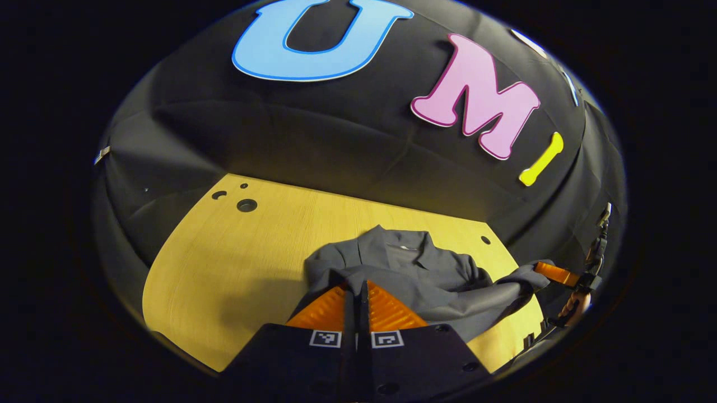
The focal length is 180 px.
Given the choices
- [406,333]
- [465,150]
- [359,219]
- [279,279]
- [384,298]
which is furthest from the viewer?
[359,219]

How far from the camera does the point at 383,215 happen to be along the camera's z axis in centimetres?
52.6

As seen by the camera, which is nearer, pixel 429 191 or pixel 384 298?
pixel 384 298

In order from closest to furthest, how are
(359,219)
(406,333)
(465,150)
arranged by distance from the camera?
(406,333), (465,150), (359,219)

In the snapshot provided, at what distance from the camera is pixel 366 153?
0.396 meters

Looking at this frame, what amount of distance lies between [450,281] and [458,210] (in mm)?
319

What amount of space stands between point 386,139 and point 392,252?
0.294m

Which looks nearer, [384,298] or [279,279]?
[384,298]

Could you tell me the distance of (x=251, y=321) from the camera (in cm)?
18.7

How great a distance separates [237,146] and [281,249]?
1.052 ft

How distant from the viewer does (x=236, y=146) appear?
37.0cm

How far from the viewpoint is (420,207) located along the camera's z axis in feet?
1.865

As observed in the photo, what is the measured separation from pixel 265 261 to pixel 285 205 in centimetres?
19.1

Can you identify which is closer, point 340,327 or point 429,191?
point 340,327

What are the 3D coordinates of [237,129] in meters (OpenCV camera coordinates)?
(-0.290, -0.210, 0.323)

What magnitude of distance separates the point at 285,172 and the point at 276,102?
226 millimetres

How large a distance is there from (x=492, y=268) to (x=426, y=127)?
55.7cm

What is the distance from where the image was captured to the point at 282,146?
1.255 ft

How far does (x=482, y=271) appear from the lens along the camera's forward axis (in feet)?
1.193

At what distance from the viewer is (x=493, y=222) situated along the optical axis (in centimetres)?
63.4

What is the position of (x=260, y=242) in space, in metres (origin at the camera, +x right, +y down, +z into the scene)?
(-0.200, 0.085, 0.325)

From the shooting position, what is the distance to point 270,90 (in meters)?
0.251

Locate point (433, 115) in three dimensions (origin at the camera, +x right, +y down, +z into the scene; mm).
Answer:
(152, -204, 293)
